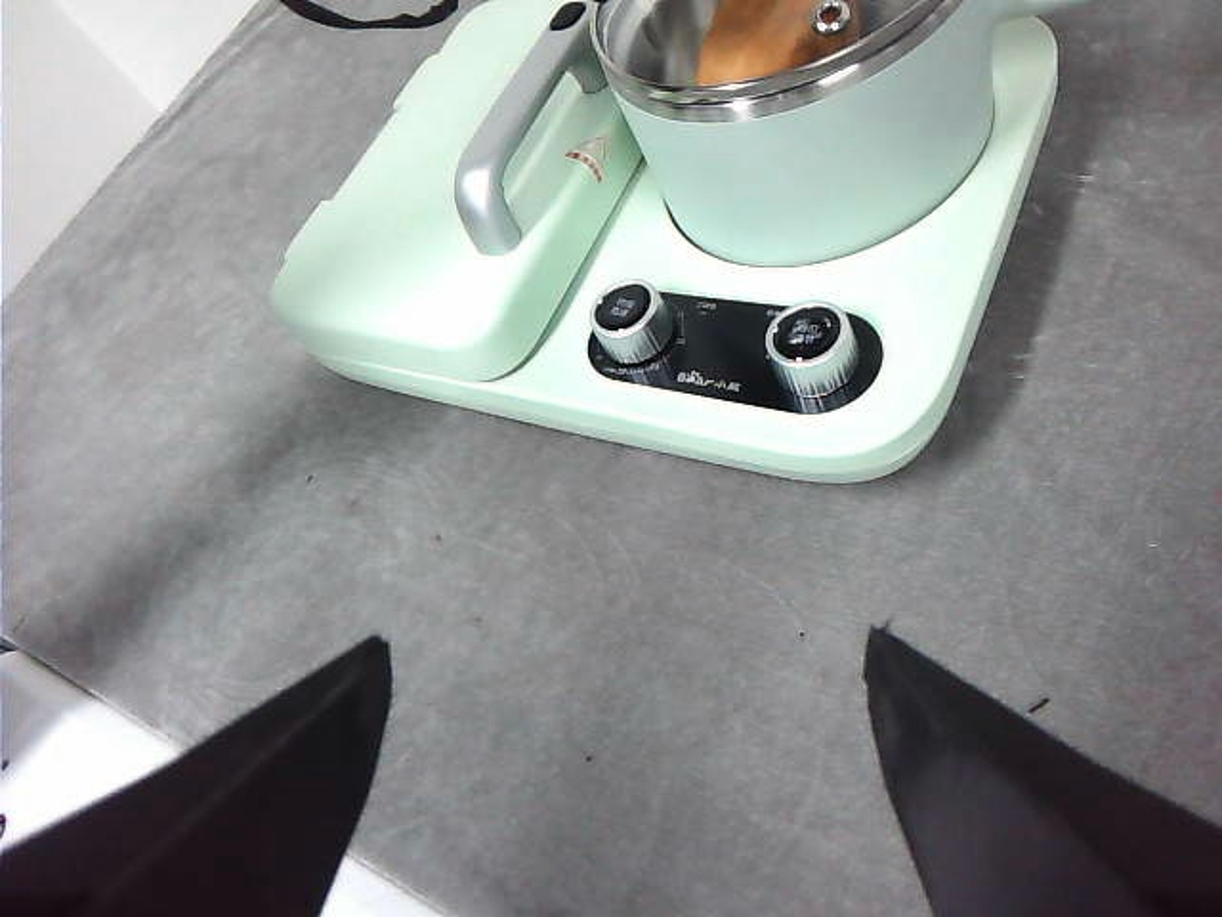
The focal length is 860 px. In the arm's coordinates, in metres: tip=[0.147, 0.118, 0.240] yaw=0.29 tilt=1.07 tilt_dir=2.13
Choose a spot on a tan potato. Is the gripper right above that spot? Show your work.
Tan potato: at (757, 37)
Going straight down, the gripper lands at: (909, 912)
Offset right in the image ≈ 0.018 m, after correcting for the viewing angle (in raw pixels, the point is left of the landing spot)
Offset up in the image ≈ 0.282 m
Image right, in the arm's axes = (cos(yaw), sin(yaw)) = (cos(0.29), sin(0.29)) = (0.958, 0.286)
Image up, in the arm's axes = (-sin(yaw), cos(yaw)) = (-0.286, 0.958)
Move = offset right * image right + offset up * image up = 0.018 * (0.958, 0.286) + 0.282 * (-0.286, 0.958) = (-0.063, 0.275) m
Goal = tip + move = (0.147, 0.118) + (-0.063, 0.275) = (0.084, 0.393) m
Distance to move = sqrt((-0.063)^2 + 0.275^2) = 0.282 m
Lined up (within 0.02 m)? 0.282 >= 0.02, so no
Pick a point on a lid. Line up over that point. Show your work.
Lid: at (384, 285)
Going straight down, the gripper lands at: (909, 912)
Offset right in the image ≈ -0.188 m
Offset up in the image ≈ 0.274 m
Image right, in the arm's axes = (cos(yaw), sin(yaw)) = (cos(0.29), sin(0.29)) = (0.958, 0.286)
Image up, in the arm's axes = (-sin(yaw), cos(yaw)) = (-0.286, 0.958)
Move = offset right * image right + offset up * image up = -0.188 * (0.958, 0.286) + 0.274 * (-0.286, 0.958) = (-0.258, 0.209) m
Goal = tip + move = (0.147, 0.118) + (-0.258, 0.209) = (-0.111, 0.327) m
Distance to move = sqrt((-0.258)^2 + 0.209^2) = 0.332 m
Already lined up (within 0.02 m)? 0.332 >= 0.02, so no
